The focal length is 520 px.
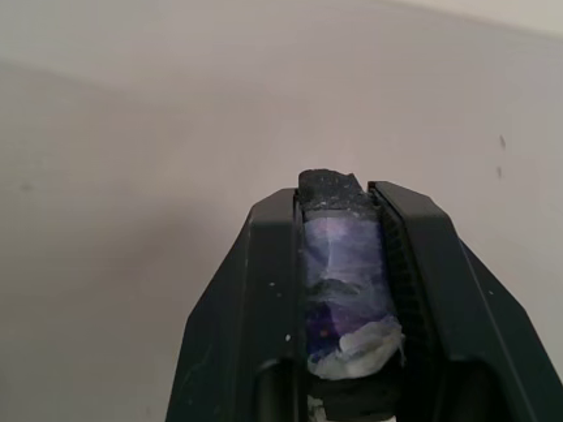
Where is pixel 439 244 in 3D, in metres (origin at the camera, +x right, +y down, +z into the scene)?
(0.021, 0.004, 0.070)

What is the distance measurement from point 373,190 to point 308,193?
0.012 m

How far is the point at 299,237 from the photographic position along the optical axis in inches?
2.96

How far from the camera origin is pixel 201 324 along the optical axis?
0.205 ft

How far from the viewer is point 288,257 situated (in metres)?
0.069

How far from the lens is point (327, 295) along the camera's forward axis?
7.1 cm

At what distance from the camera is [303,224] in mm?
80

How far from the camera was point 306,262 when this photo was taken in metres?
0.075

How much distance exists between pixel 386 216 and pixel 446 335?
0.025 m

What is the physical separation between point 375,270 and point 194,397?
3.0cm

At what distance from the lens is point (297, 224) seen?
0.256 ft

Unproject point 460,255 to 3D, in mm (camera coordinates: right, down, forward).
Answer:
(24, 6, 68)

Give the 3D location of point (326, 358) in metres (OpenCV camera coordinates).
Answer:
(0.006, 0.018, 0.065)

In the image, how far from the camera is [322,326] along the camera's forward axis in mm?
67

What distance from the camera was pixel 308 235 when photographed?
7.8 cm
